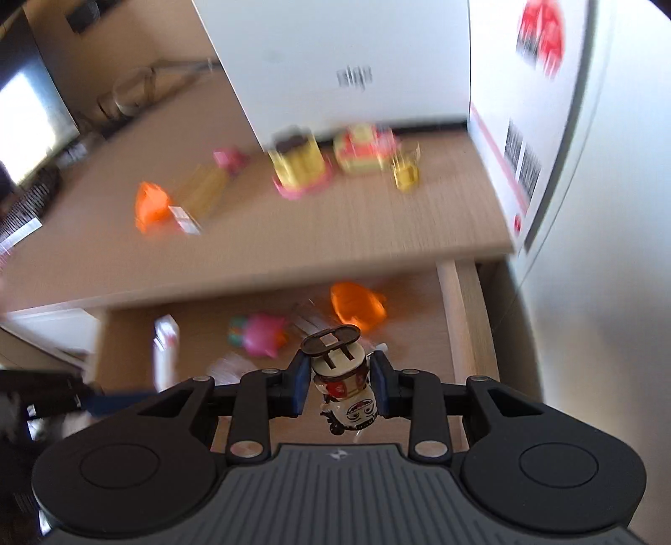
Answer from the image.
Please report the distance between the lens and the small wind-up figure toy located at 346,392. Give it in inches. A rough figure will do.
5 in
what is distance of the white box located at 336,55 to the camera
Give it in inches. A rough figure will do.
8 in
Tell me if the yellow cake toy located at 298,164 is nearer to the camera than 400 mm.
yep
